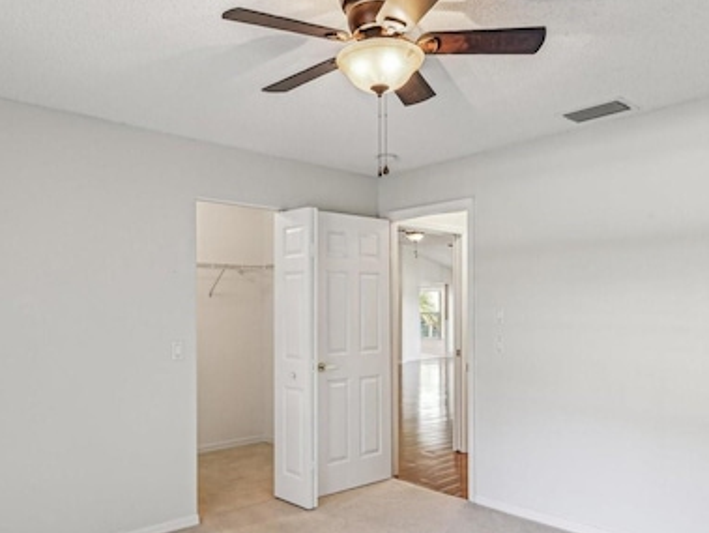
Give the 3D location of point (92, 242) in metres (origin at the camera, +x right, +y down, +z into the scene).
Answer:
(-1.54, -0.14, 3.46)

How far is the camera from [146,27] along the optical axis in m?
2.42

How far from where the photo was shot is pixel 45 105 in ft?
10.8

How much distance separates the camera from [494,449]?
4172mm

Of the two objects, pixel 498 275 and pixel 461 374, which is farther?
pixel 461 374

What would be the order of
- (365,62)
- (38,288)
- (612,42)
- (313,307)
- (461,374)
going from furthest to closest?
(461,374) > (313,307) > (38,288) > (612,42) > (365,62)

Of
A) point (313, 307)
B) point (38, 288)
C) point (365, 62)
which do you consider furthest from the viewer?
point (313, 307)

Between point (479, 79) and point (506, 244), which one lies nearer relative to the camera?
point (479, 79)

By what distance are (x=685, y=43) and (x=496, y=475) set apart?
285 centimetres

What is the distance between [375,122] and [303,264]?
114cm

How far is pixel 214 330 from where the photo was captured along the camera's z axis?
6.03m

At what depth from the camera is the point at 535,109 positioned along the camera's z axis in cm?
349

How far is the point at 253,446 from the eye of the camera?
601 centimetres

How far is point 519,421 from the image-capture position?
13.3 ft

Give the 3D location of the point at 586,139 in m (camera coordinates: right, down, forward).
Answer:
(1.44, -0.78, 3.85)

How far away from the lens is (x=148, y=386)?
3.63 metres

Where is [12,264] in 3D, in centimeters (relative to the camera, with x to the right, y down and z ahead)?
(-184, -1, 315)

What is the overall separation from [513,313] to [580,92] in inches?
60.2

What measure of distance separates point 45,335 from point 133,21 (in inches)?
71.2

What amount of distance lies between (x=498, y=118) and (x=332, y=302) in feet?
5.66

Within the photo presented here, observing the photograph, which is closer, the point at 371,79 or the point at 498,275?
the point at 371,79

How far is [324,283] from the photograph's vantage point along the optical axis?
441 cm

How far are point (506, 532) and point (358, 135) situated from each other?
105 inches
